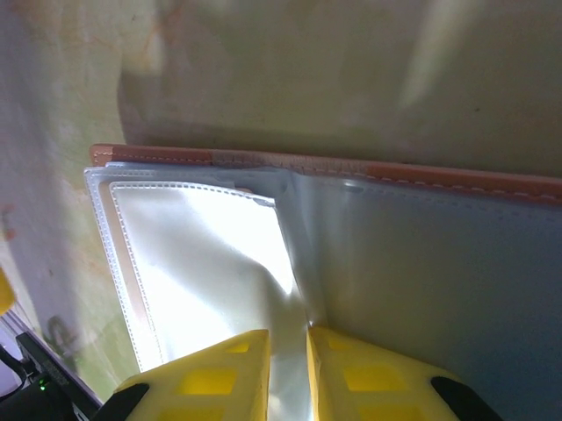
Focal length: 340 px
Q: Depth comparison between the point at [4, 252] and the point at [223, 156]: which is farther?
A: the point at [4, 252]
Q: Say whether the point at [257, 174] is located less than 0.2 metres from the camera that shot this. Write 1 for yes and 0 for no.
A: 1
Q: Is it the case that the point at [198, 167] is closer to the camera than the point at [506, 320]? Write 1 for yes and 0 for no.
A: 0
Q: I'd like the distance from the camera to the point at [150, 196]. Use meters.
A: 0.094 metres
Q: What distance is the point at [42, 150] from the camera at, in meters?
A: 0.173 metres
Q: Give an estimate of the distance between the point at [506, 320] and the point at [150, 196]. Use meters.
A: 0.087 metres
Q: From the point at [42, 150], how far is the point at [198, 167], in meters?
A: 0.132 metres
